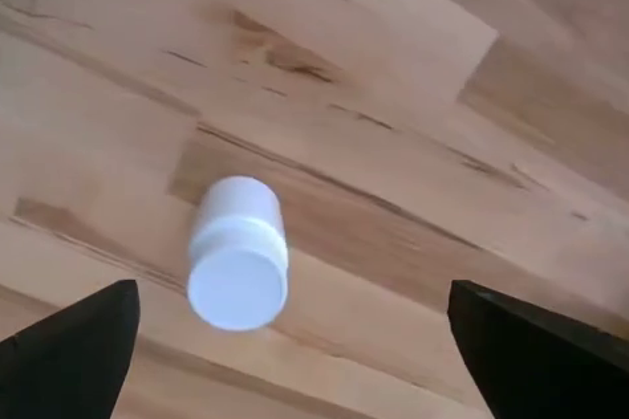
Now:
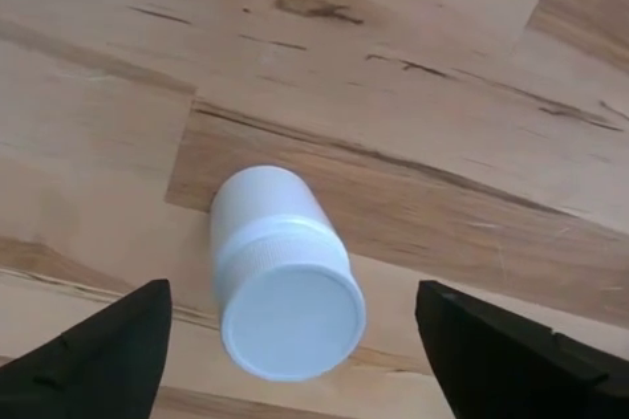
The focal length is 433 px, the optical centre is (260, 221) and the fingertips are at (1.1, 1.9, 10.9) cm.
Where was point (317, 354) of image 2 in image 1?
[251, 313]
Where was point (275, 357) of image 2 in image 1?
[220, 309]
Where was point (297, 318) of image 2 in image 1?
[239, 285]
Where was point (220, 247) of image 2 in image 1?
[197, 231]
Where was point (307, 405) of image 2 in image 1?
[257, 372]
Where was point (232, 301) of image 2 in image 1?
[195, 271]
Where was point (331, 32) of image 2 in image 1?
[307, 85]
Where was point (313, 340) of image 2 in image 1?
[249, 302]
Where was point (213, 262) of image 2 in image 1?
[189, 241]
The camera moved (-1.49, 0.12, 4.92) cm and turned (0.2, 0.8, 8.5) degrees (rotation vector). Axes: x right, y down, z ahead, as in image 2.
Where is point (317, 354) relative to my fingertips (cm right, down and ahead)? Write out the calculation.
In image 1: (251, 313)
Lens distortion: small
With the camera's turn undone = (251, 313) rotated by (-0.2, -0.8, -8.5) degrees = (259, 315)
Shift in x = 259 - 317 = -58 px
Pixels from centre = 259 - 260 = -1 px
Depth = (focal length * move right - pixels from centre * move ahead) / shift = (433 * (-1.49) - (-1) * 4.92) / (-58) = (-645.17 - (-4.92)) / (-58) = -640.25 / (-58) = 11.0 cm
Right of the camera = (x - centre x) * depth / focal length = (317 - 260) * 11.0 / 433 = 1.4 cm
Down from the camera = (y - centre y) * depth / focal length = (354 - 221) * 11.0 / 433 = 3.4 cm
From the fingertips = (right, down, depth) - fingertips = (1.4, 3.4, 11.0) - (1.1, 1.9, 10.9) = (0.3, 1.5, 0.1) cm
Between the fingers? maybe
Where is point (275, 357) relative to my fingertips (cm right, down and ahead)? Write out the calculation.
In image 1: (220, 309)
Lens distortion: small
With the camera's turn undone = (220, 309) rotated by (-0.2, -0.8, -8.5) degrees = (227, 316)
Shift in x = 227 - 275 = -48 px
Pixels from centre = 227 - 260 = -33 px
Depth = (focal length * move right - pixels from centre * move ahead) / shift = (433 * (-1.49) - (-33) * 4.92) / (-48) = (-645.17 - (-162.36)) / (-48) = -482.81 / (-48) = 10.1 cm
Right of the camera = (x - centre x) * depth / focal length = (275 - 260) * 10.1 / 433 = 0.3 cm
Down from the camera = (y - centre y) * depth / focal length = (357 - 221) * 10.1 / 433 = 3.2 cm
From the fingertips = (right, down, depth) - fingertips = (0.3, 3.2, 10.1) - (1.1, 1.9, 10.9) = (-0.8, 1.3, -0.8) cm
Between the fingers? yes
